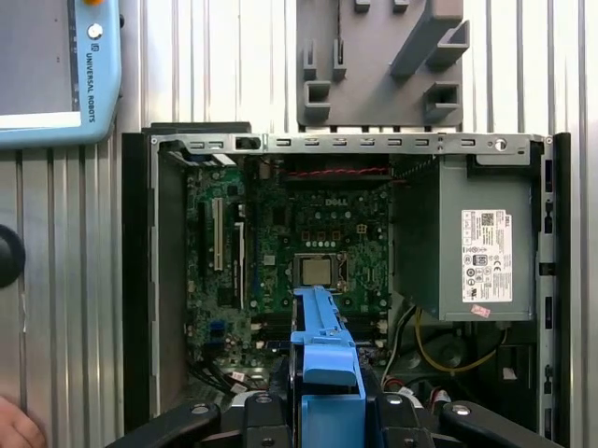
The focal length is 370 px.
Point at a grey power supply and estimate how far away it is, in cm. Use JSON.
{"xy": [467, 242], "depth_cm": 30.7}
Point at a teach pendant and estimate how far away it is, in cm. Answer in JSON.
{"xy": [56, 75], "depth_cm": 42.8}
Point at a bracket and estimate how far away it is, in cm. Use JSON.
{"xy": [322, 359], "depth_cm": 12.4}
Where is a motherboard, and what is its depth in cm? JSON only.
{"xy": [308, 242], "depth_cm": 44.0}
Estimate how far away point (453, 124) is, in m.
0.461
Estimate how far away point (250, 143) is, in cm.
29.0
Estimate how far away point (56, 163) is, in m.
0.460
